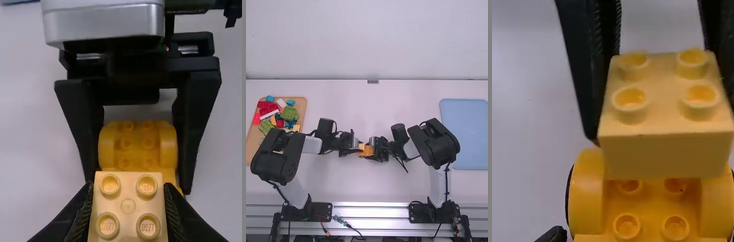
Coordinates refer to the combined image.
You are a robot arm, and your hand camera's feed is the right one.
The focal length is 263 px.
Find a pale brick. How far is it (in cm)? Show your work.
Location: (664, 153)
Endpoints: (600, 115), (732, 112)
Apparent size = sqrt((732 - 600)^2 + (115 - 112)^2) = 132 px
True size ≈ 3.3 cm
Distance from the camera = focal length * true size / apparent size = 263 * 3.3 / 132 = 6.6 cm
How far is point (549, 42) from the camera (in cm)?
20.6
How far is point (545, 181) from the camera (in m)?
0.125
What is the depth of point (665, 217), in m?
0.084
